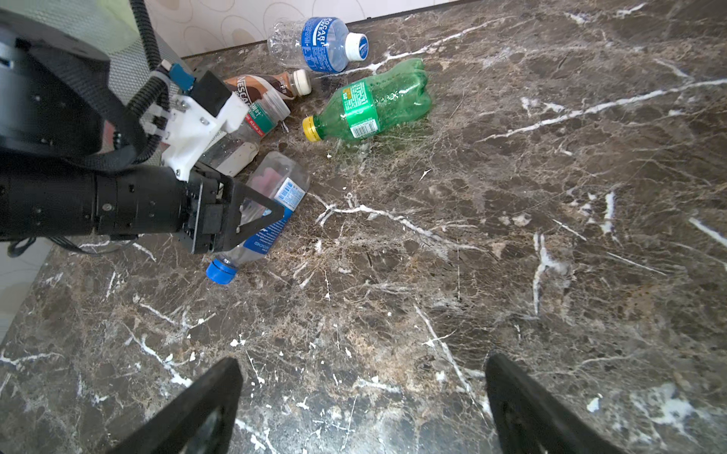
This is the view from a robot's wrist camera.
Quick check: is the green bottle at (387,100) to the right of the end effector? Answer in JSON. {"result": true}
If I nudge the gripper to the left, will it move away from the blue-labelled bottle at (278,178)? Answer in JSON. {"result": false}
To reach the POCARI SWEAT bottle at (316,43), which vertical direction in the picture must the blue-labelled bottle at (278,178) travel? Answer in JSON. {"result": "up"}
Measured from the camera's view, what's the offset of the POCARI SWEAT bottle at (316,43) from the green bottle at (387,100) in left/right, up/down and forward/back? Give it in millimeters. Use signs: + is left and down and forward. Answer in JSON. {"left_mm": 92, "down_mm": -105, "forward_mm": 67}
